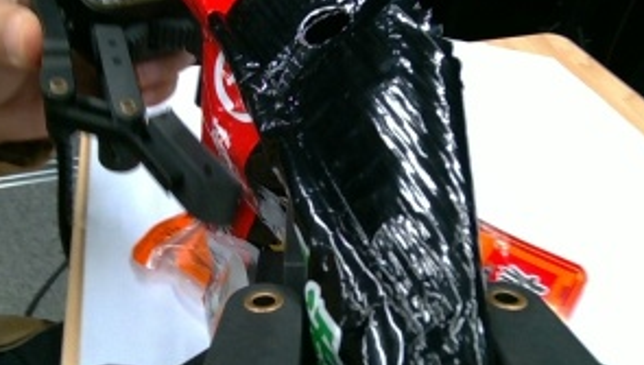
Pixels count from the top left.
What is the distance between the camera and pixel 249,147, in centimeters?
Somewhere near 10.5 centimetres.
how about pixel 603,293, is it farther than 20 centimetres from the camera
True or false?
True
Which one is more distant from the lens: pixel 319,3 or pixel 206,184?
Pixel 206,184 is further.
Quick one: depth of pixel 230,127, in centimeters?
I'd say 11.6 centimetres.
